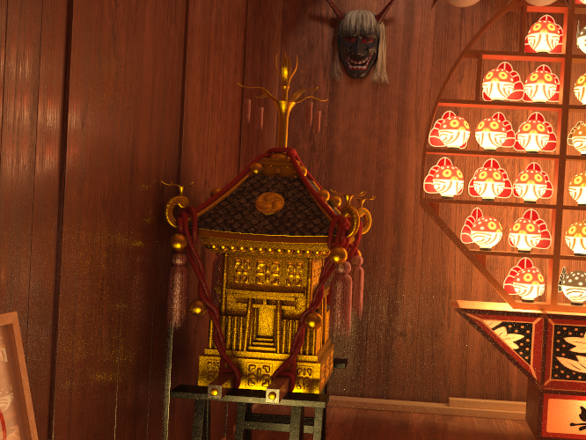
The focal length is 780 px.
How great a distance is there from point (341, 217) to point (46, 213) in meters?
0.93

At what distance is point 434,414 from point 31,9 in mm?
2960

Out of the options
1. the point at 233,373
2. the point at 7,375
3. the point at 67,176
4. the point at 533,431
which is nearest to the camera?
the point at 7,375

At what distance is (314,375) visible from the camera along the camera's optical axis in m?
2.41

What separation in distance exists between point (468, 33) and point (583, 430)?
2058 millimetres

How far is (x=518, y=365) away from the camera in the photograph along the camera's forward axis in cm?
322

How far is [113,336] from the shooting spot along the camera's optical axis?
209 cm

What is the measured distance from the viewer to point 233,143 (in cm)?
324

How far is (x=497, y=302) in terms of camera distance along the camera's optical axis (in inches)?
140

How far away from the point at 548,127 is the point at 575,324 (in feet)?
2.94

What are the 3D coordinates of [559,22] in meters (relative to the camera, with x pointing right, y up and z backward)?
(1.37, 1.02, -3.90)

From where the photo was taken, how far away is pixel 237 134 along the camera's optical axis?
329 centimetres

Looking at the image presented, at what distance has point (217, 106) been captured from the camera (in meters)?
2.98

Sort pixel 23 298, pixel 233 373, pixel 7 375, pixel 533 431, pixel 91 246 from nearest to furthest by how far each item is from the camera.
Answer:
pixel 7 375, pixel 23 298, pixel 91 246, pixel 233 373, pixel 533 431

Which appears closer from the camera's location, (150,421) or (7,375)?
(7,375)

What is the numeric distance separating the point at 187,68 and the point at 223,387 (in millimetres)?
1023

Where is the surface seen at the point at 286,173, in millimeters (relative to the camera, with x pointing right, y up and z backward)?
(-20, 150, -2558)

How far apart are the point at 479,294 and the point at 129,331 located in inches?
89.3

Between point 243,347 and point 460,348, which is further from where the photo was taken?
point 460,348

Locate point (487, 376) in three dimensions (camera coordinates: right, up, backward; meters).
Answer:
(1.01, -0.82, -3.97)

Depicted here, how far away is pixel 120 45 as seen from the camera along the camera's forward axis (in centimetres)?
204

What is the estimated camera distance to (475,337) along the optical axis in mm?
3979
